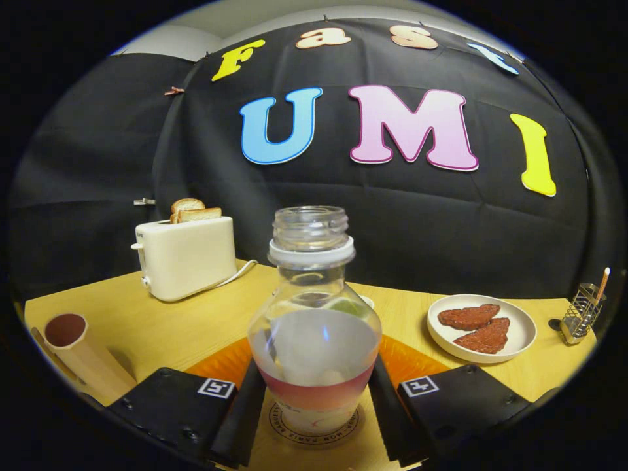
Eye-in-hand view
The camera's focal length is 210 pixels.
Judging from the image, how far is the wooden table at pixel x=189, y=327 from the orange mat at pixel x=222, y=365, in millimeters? Around 254 mm, point to point.
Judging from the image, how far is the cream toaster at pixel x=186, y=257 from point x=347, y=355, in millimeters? Around 382 mm, point to point.
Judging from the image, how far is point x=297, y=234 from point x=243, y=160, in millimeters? Around 702 mm, point to point.
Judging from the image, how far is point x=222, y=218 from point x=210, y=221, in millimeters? Around 38 mm, point to point.
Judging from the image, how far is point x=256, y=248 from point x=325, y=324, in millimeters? Around 640 mm, point to point.
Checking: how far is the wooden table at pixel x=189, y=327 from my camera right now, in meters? Approximately 0.268 m.
